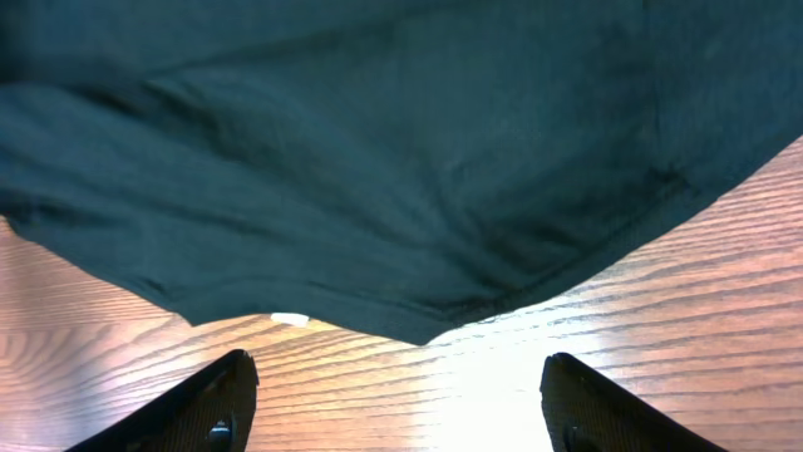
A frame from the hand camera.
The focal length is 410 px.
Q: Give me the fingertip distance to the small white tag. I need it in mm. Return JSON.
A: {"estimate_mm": 204}
